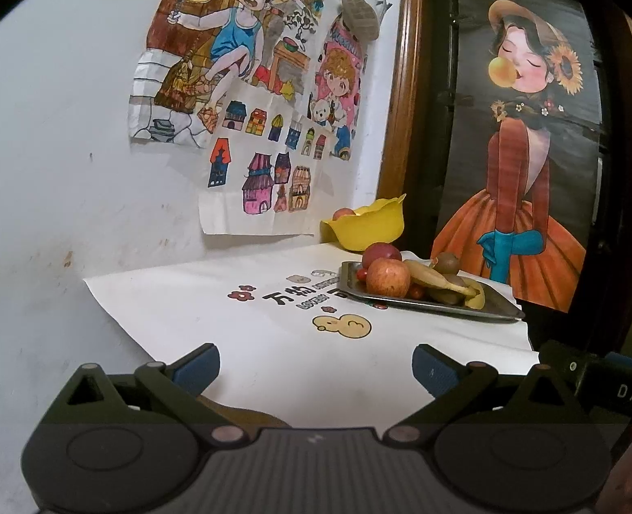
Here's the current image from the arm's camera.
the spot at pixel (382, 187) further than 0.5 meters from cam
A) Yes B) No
A) Yes

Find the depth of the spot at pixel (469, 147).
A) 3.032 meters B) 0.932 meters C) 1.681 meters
B) 0.932 meters

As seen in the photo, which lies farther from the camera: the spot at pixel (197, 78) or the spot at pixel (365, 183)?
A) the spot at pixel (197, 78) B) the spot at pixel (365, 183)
B) the spot at pixel (365, 183)

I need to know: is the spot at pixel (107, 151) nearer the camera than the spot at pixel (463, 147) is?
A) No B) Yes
B) Yes

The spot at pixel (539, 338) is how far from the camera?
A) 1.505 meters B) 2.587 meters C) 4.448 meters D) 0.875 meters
D) 0.875 meters

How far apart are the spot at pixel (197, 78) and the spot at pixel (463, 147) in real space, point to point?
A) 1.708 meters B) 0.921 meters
B) 0.921 meters

